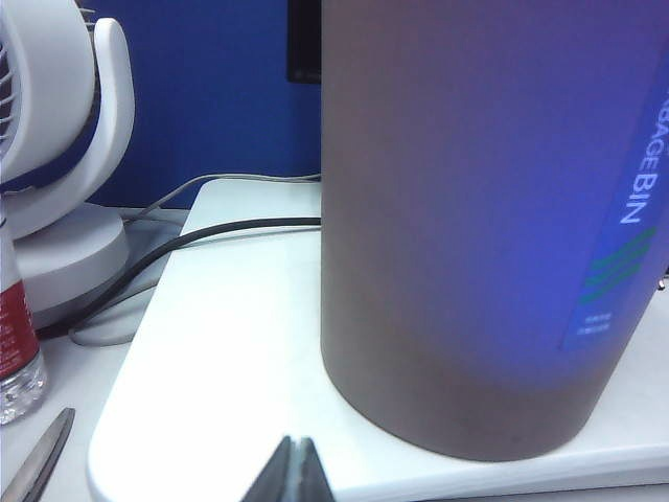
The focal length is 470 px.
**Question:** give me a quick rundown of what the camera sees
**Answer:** A large grey bin stands on a white raised surface, with a bluish glow on its side. To the left are a white fan, part of a clear bottle with a red label, and some cables. The backdrop is blue, and dark pointed tips show at the bottom edge.

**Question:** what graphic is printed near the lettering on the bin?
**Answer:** It has a set of slanted green stripes.

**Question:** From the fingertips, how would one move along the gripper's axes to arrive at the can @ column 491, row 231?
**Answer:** 2.4 inches right, then 0.1 inches up, then 3.6 inches forward.

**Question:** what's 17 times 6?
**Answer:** 102

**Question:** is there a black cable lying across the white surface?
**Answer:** Yes, there is.

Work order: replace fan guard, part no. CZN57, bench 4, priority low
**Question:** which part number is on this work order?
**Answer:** The part number is CZN57.

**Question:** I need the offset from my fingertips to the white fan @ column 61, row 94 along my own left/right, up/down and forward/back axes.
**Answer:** 7.5 inches left, then 0.6 inches up, then 10.9 inches forward.

